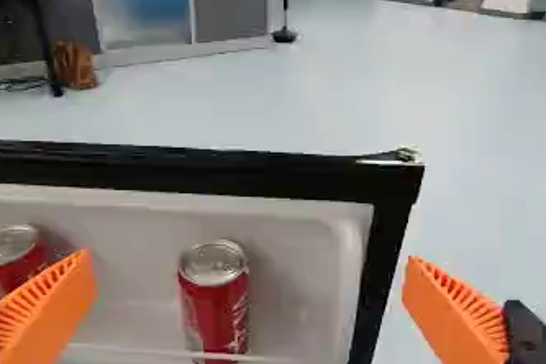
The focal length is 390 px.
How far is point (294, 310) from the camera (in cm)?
36.0
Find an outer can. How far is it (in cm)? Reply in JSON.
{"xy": [5, 256], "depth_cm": 31.6}
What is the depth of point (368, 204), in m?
0.302
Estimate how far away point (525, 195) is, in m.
1.760
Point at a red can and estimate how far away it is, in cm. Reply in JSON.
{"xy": [213, 268], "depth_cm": 31.8}
